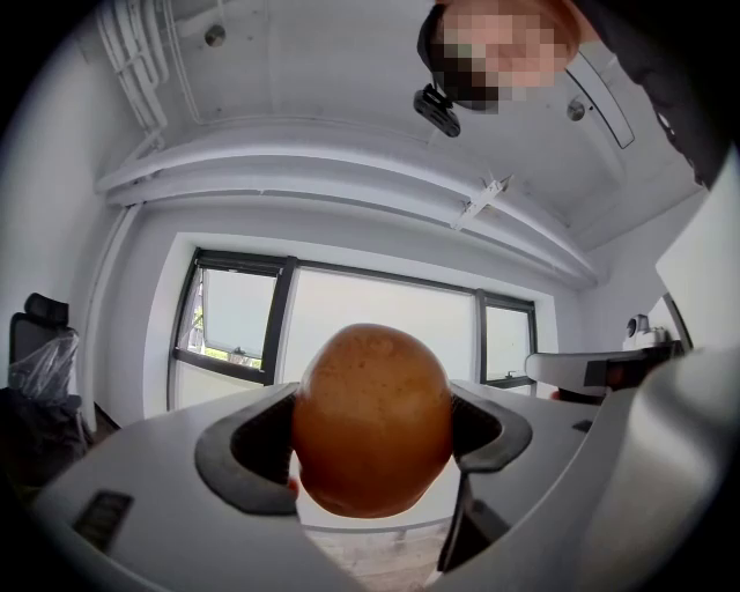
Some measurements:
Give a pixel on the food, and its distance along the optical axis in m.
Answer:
(371, 419), 0.057 m
